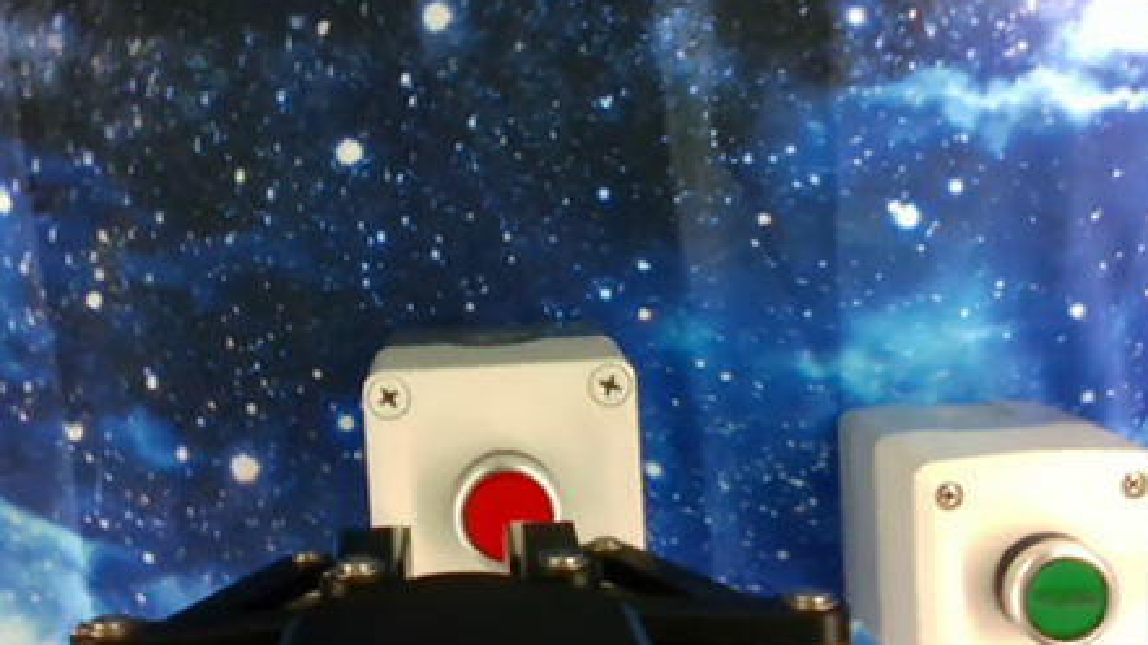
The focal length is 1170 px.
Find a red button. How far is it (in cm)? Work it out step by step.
Pixel: (506, 500)
Endpoints: (470, 538), (538, 481)
Size in pixels = sqrt((538 - 470)**2 + (538 - 481)**2) = 89 px
True size ~ 2.3 cm
Depth = focal length * true size / size in pixels = 1170 * 2.3 / 89 = 30.2 cm
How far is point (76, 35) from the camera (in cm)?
39.3
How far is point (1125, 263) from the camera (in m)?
0.399
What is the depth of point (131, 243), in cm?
39.9
